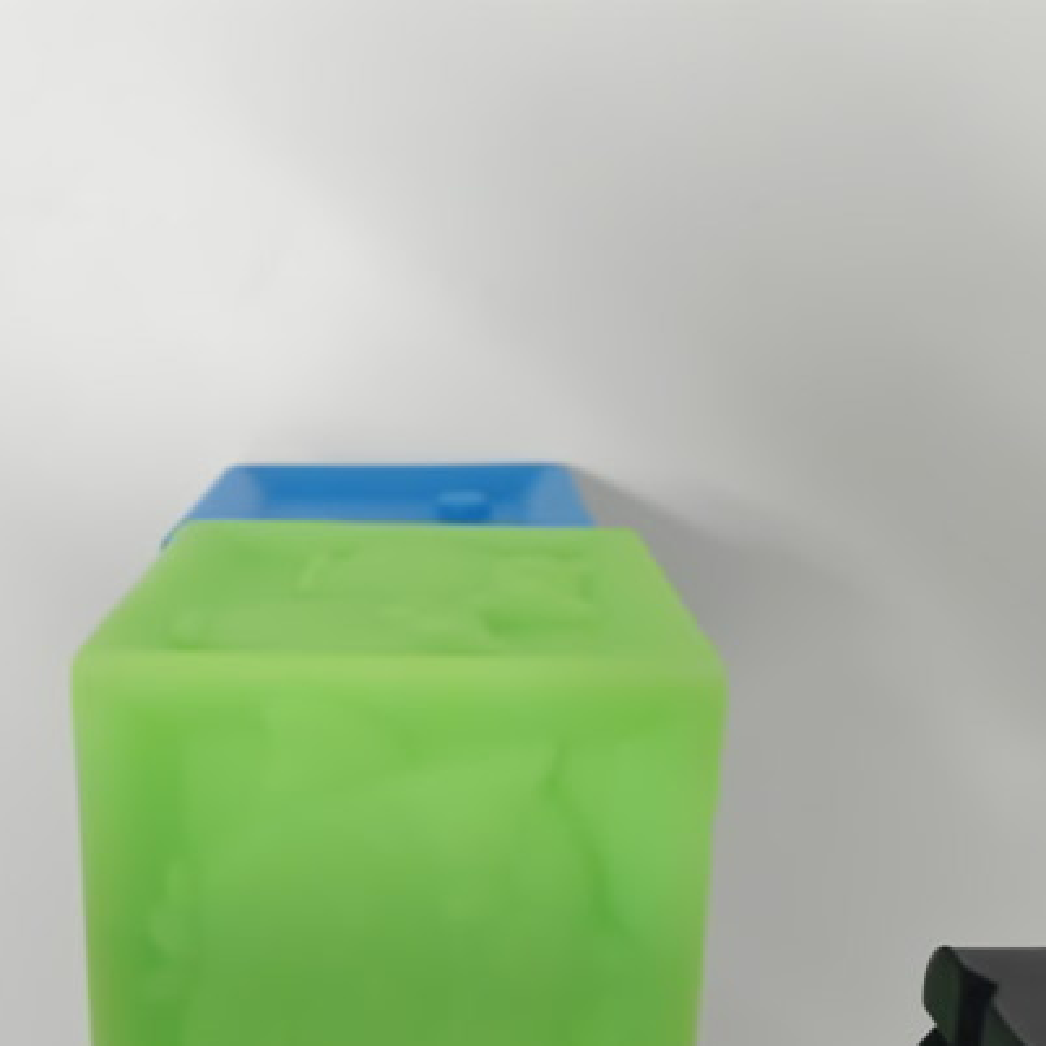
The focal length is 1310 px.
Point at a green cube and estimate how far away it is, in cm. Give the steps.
Position in the image: (396, 766)
Opposite edges: (88, 865), (707, 877)
Span in pixels = sqrt((707 - 88)^2 + (877 - 865)^2) = 619 px
Actual span ≈ 5.3 cm
Depth = focal length * actual span / span in pixels = 1310 * 5.3 / 619 = 11.2 cm
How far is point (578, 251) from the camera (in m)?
0.197
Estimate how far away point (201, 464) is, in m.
0.206
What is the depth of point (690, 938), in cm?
11.5
